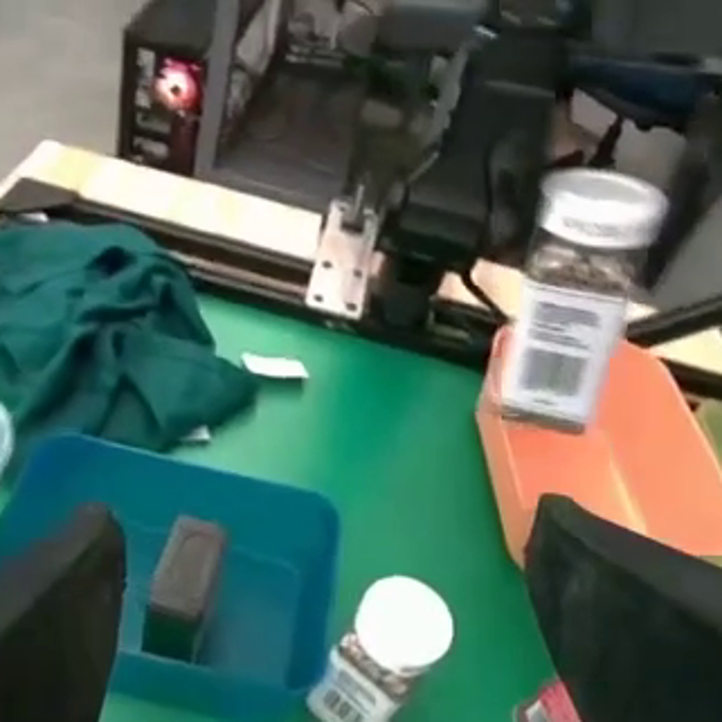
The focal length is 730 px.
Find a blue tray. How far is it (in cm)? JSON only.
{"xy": [286, 572], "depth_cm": 47.4}
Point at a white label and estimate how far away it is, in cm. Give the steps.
Pixel: (572, 320)
Edge pixels: (512, 341), (608, 364)
Apparent size = √((608 - 512)² + (364 - 341)²) = 99 px
Actual size ≈ 4.0 cm
Distance from the camera = focal length × actual size / apparent size = 730 × 4.0 / 99 = 29.5 cm
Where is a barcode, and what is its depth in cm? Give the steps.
Pixel: (552, 367)
Edge pixels: (524, 368), (584, 377)
Apparent size = √((584 - 524)² + (377 - 368)²) = 61 px
Actual size ≈ 2.5 cm
Distance from the camera = focal length × actual size / apparent size = 730 × 2.5 / 61 = 29.9 cm
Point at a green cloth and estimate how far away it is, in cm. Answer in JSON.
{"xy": [73, 313], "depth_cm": 54.1}
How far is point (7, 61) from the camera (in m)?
2.839
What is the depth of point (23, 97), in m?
2.661
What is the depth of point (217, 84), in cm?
209.3
